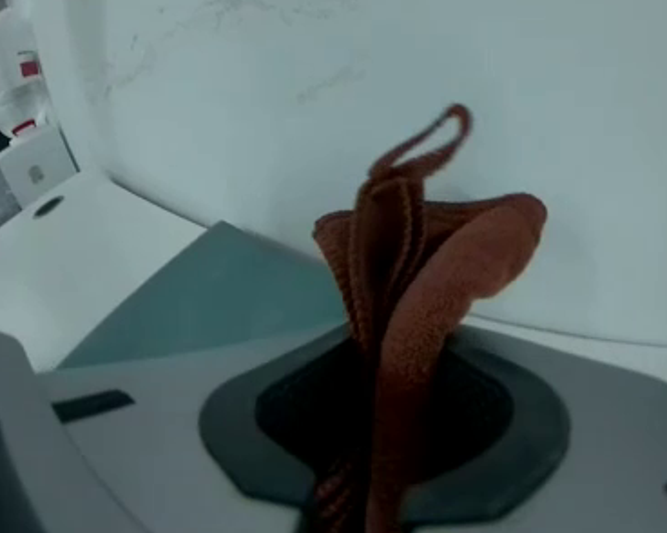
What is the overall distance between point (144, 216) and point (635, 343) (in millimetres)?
457

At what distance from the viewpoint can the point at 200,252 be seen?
0.220m

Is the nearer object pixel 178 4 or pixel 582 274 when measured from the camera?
pixel 582 274

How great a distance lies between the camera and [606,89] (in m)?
0.046

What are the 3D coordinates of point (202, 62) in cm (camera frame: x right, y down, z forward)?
(-9.0, -11.9, 13.9)

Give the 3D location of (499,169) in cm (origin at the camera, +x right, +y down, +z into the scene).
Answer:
(6.3, -3.5, 8.7)

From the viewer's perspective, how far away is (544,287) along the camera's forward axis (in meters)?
0.112

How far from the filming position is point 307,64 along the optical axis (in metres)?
0.102

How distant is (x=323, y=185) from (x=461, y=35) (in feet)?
0.333

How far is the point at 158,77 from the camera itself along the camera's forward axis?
178mm

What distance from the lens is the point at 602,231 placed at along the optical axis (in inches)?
3.06

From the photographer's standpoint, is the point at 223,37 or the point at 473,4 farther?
the point at 223,37

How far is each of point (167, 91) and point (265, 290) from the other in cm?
17.2

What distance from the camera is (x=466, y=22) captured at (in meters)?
0.057

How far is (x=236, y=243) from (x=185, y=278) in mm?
46

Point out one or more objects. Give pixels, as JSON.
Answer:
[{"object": "red cloth", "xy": [428, 256]}]

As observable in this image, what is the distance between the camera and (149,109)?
21.8 centimetres

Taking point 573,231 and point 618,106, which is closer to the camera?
point 618,106
